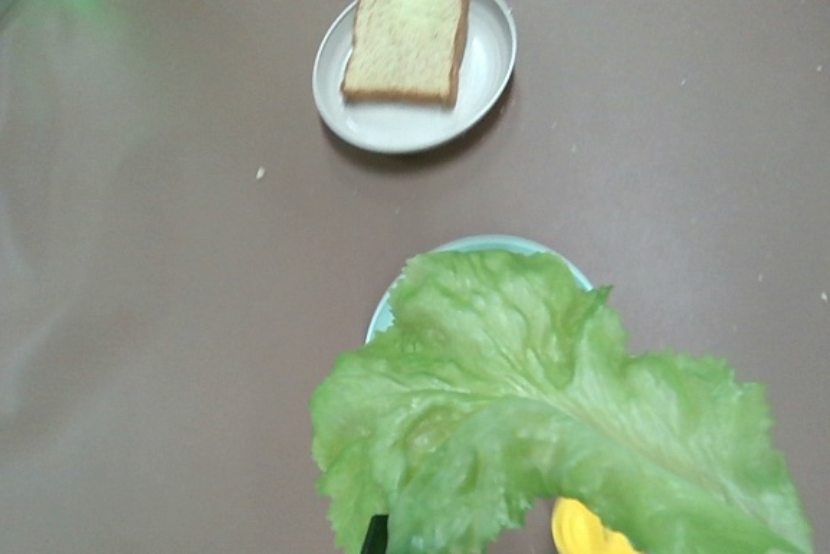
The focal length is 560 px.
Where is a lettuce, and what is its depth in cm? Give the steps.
Position in the image: (502, 396)
Endpoints: (315, 390), (770, 441)
Size in the image = √((770 - 315)² + (441 - 390)²) = 458 px
Actual size ≈ 13.1 cm
Depth = focal length × actual size / size in the image = 560 × 13.1 / 458 = 16.0 cm
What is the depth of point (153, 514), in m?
0.494
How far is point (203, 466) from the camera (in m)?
0.495
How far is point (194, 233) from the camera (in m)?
0.560
